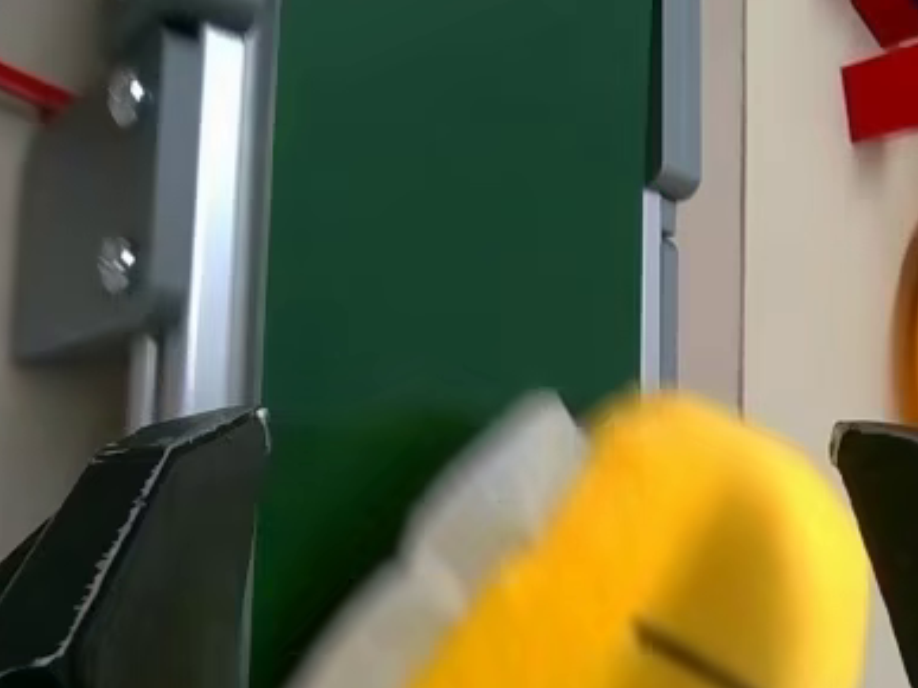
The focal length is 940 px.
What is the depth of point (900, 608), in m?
0.10
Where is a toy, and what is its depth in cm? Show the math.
Pixel: (914, 86)
Edges: (902, 49), (917, 128)
Size in pixels = √((917 - 902)² + (128 - 49)²) = 80 px
True size ≈ 2.9 cm
Depth = focal length · true size / size in pixels = 940 · 2.9 / 80 = 34.1 cm
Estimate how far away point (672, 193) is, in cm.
19.3
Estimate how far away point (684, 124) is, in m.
0.19
